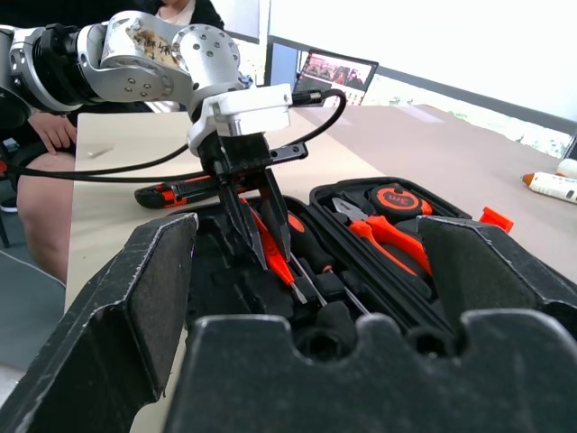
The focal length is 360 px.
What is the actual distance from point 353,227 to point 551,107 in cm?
71.6

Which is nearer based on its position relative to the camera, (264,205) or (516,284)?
(516,284)

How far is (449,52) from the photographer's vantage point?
0.886 m

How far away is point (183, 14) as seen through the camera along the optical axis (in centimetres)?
123.4

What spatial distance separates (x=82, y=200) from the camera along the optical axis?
370 millimetres

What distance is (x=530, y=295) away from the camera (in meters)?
0.060

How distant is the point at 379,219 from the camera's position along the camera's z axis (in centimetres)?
33.4

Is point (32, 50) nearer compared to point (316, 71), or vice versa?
point (32, 50)

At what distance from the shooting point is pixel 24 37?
0.898ft

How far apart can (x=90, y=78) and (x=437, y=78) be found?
2.910 ft

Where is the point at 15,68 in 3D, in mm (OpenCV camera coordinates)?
(-210, -117, 279)

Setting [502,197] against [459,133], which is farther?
[459,133]

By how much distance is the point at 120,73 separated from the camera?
0.269m

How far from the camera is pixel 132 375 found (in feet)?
0.210

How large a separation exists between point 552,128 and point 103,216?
0.890 m

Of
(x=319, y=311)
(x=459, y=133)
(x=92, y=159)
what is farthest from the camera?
(x=459, y=133)

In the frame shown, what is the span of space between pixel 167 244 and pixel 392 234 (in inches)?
10.61

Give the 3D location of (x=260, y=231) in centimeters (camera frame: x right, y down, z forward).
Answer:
(-1.8, 1.2, 28.3)

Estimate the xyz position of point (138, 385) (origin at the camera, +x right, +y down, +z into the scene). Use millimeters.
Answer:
(-27, 31, 65)

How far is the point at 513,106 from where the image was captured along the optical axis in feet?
2.653

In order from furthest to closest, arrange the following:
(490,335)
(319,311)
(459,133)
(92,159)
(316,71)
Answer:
(316,71)
(459,133)
(92,159)
(319,311)
(490,335)

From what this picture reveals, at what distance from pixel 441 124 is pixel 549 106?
0.238 metres

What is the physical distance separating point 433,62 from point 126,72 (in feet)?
2.878
